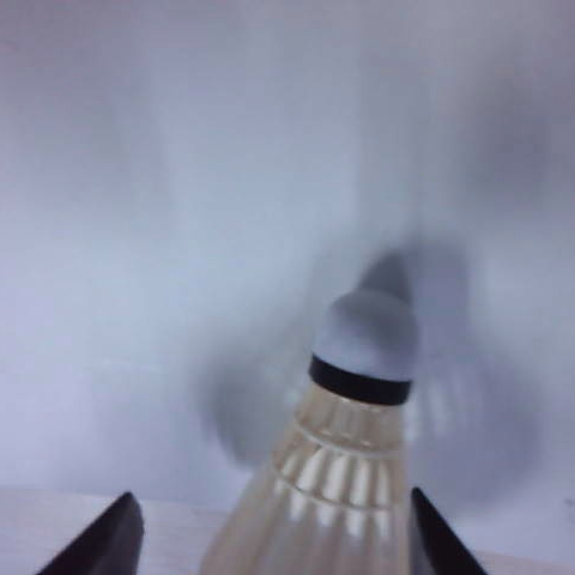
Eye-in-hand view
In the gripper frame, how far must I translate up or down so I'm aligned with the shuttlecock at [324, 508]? It's 2.1 cm down in the gripper's frame.
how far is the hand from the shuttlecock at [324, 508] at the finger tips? The gap is 2.6 cm.
